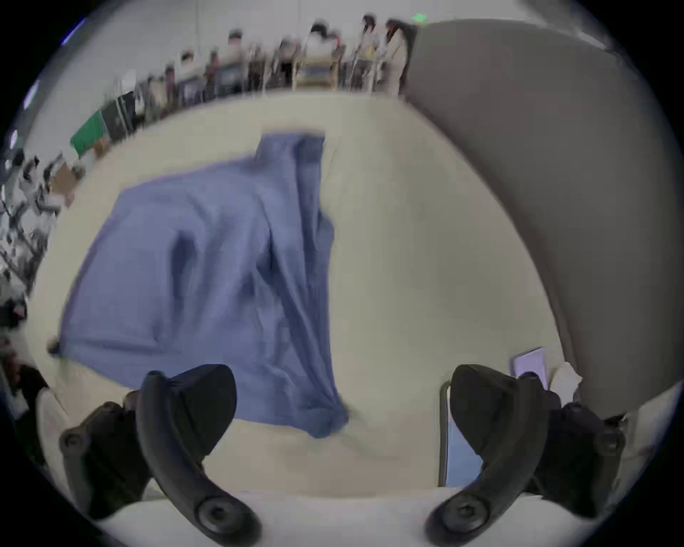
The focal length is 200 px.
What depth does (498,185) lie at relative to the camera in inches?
13.92

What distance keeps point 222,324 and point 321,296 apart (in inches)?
4.85

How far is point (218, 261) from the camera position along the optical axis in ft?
0.789

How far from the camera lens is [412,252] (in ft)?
0.929

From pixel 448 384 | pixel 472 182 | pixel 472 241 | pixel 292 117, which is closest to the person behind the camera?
pixel 448 384

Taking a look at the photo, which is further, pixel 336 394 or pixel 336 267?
pixel 336 267

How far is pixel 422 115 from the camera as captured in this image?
63.5 centimetres

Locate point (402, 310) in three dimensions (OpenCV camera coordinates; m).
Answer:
(0.074, 0.045, 0.237)

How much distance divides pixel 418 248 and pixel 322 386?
226 mm

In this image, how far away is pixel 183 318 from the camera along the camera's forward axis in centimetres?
20.1

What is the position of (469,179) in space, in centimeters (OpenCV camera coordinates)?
(33.4, -24.7, 42.6)

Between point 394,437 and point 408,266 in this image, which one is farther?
point 408,266

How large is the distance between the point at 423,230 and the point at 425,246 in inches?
1.33

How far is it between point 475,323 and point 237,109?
3.625ft

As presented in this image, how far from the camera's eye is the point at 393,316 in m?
0.233

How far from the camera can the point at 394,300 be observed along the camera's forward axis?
0.244 metres

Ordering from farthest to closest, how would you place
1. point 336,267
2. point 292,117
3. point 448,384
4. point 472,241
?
point 292,117, point 472,241, point 336,267, point 448,384

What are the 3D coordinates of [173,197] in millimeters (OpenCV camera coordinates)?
(-356, -162, 311)

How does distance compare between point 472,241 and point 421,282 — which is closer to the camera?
point 421,282

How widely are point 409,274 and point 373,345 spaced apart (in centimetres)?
10.9

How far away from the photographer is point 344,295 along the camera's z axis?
24.2cm

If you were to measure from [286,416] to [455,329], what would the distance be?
221 millimetres

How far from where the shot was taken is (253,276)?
238mm
